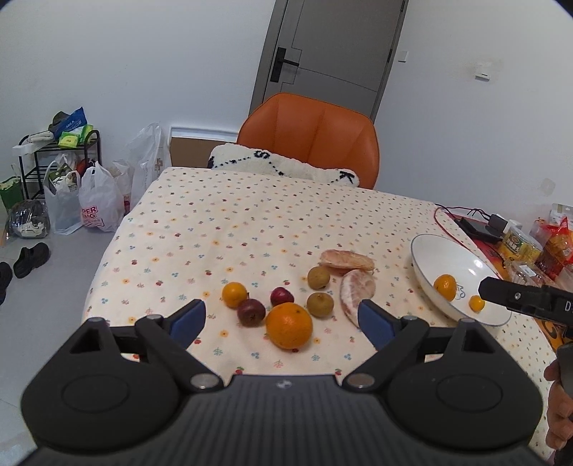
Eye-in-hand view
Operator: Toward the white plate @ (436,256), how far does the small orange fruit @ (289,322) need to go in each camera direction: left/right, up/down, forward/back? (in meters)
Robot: right: 0.257 meters; up: 0.042 meters; forward: 0.182 meters
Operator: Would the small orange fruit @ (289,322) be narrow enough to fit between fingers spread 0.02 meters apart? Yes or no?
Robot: no
